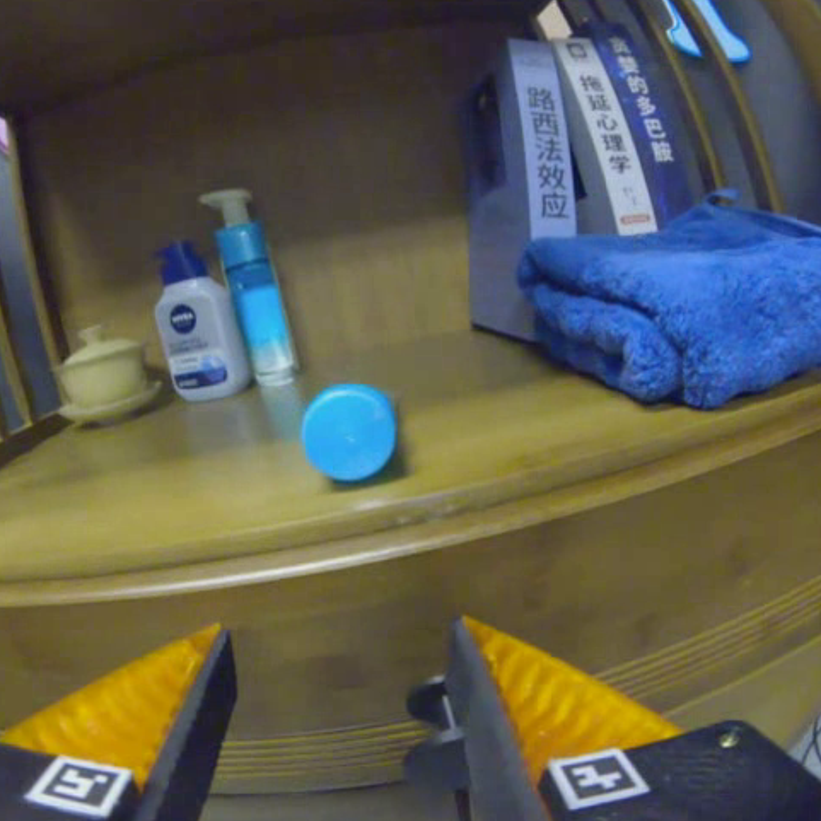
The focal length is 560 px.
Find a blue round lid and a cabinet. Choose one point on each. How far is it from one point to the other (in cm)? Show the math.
Blue round lid: pixel (350, 430), depth ≈ 18.1 cm
Cabinet: pixel (693, 552), depth ≈ 15.5 cm
Gap across the image ≈ 12.2 cm
Depth gap = 18.1 - 15.5 = 2.6 cm
Straight-line distance = √(gap across the image² + depth gap²) = √(12.2² + 2.6²) = 12.5 cm
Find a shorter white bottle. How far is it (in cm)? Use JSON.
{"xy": [200, 326], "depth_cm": 41.1}
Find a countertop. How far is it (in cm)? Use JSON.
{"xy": [195, 483], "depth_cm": 22.3}
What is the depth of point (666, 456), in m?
0.160
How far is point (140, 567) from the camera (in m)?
0.162
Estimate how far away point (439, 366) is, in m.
0.356
